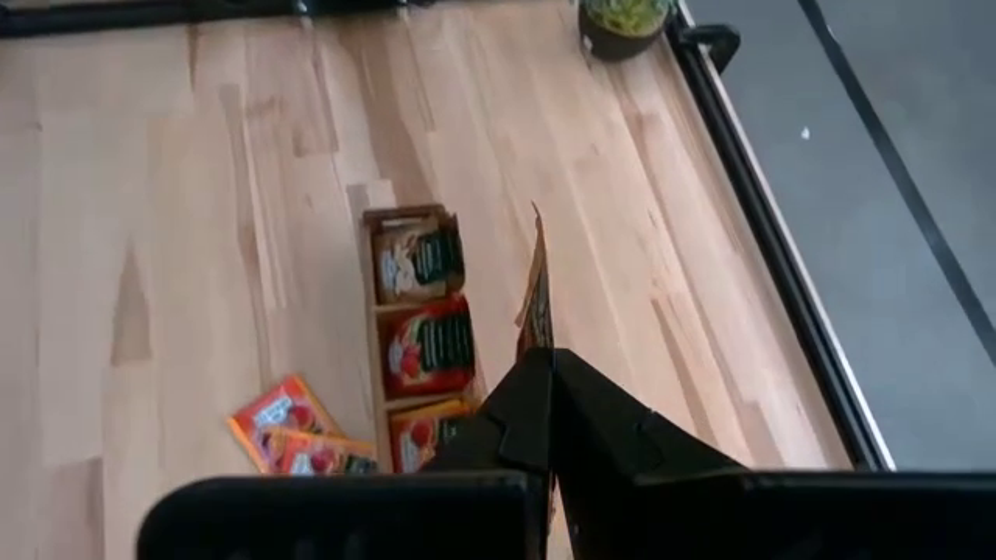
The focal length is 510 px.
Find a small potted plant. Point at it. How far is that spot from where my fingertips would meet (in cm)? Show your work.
Where the fingertips would meet: pixel (557, 366), depth: about 10.9 cm
Small potted plant: pixel (620, 24), depth: about 52.8 cm
Forward = object depth - fingertip depth = 52.8 - 10.9 = 41.9 cm
Right of the fingertips: about 10.7 cm
Down from the fingertips: about -28.9 cm
Total distance = sqrt(forward^2 + right^2 + down^2) = sqrt(41.9^2 + 10.7^2 + (-28.9)^2) = 52.0 cm
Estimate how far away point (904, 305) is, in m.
1.56
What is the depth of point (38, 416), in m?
0.39
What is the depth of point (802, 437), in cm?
47.6
